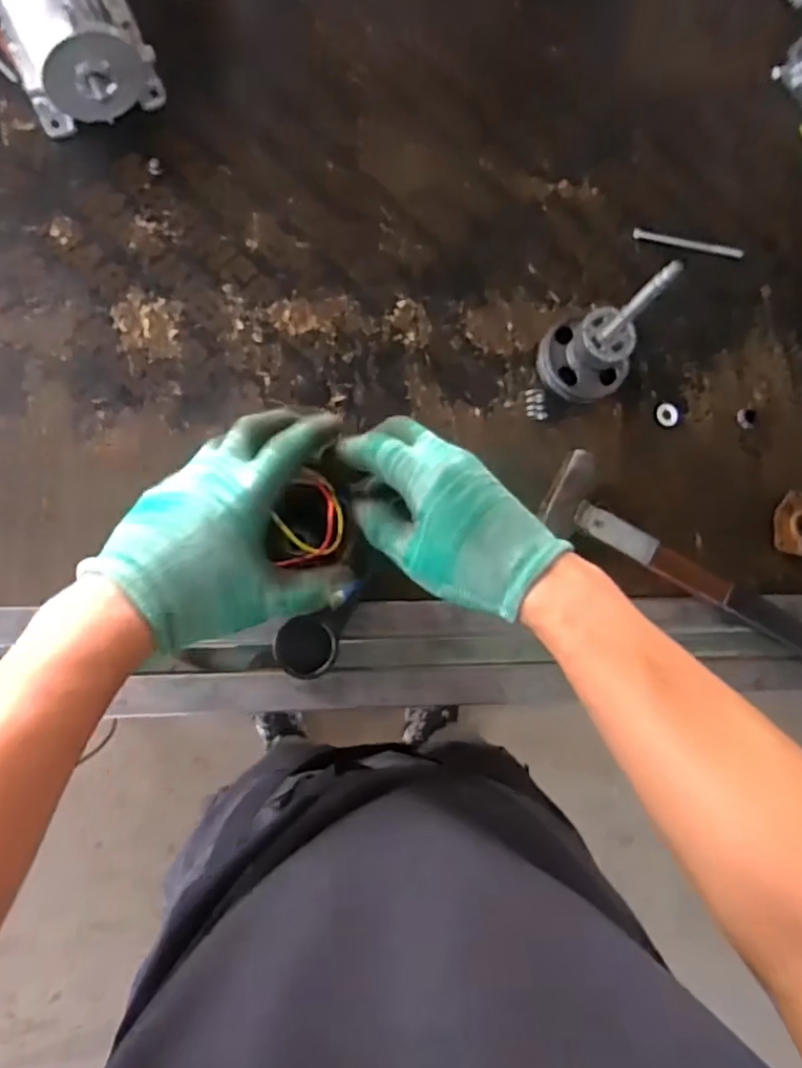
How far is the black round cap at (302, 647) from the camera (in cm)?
54.9
